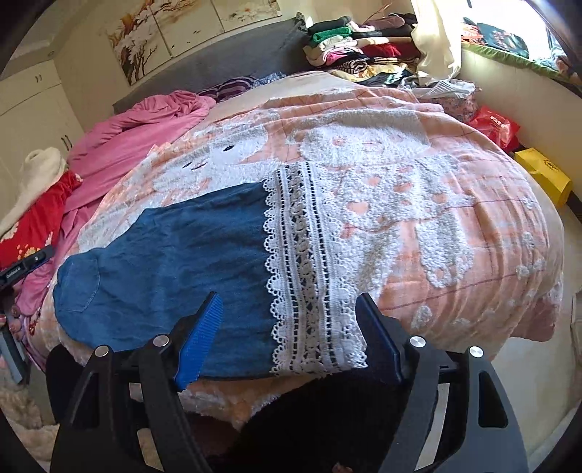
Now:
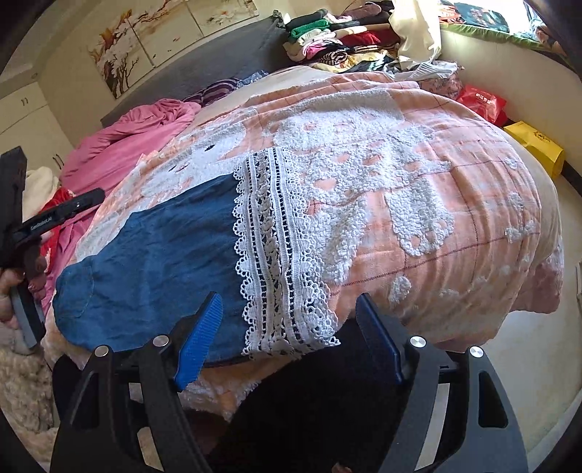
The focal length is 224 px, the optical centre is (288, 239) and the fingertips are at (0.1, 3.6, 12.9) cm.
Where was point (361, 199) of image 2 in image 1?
[394, 229]
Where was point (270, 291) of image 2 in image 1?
[303, 313]
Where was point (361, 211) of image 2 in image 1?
[394, 241]
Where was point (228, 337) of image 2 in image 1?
[254, 353]
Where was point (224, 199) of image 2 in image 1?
[252, 210]
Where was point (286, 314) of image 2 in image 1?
[322, 338]
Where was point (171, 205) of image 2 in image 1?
[190, 206]
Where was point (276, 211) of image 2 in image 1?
[313, 232]
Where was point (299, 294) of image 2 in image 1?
[337, 321]
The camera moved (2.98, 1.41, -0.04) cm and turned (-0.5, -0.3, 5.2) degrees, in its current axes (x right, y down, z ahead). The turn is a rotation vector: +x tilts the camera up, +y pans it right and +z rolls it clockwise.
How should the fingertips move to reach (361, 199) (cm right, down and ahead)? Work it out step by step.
Same point in image 1: (394, 229)
Lens distortion: too large to triangulate
Depth ≈ 17.3 cm
Right of the camera ≈ 5.9 cm
Down from the camera ≈ -3.2 cm
From the fingertips = (right, down, depth) - fingertips = (5.9, -3.2, 17.3) - (0.1, 3.6, 12.9) = (5.8, -6.8, 4.4) cm
Between the fingers? no
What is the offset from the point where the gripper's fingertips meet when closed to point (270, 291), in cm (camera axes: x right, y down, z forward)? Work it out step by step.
Same point in image 1: (303, 313)
Lens distortion: small
Without the rotation = (303, 313) rotated by (0.5, 0.3, -5.2) degrees = (311, 309)
Shift in x = 311 - 270 = 41 px
Pixels from centre = 311 - 288 = 23 px
Depth = (focal length * move right - pixels from centre * move ahead) / shift = (224 * 2.98 - 23 * (-0.04)) / 41 = (667.52 - (-0.92)) / 41 = 668.44 / 41 = 16.3 cm
Right of the camera = (x - centre x) * depth / focal length = (270 - 288) * 16.3 / 224 = -1.3 cm
Down from the camera = (y - centre y) * depth / focal length = (291 - 239) * 16.3 / 224 = 3.8 cm
From the fingertips = (right, down, depth) - fingertips = (-1.3, 3.8, 16.3) - (0.1, 3.6, 12.9) = (-1.4, 0.2, 3.4) cm
Between the fingers? no
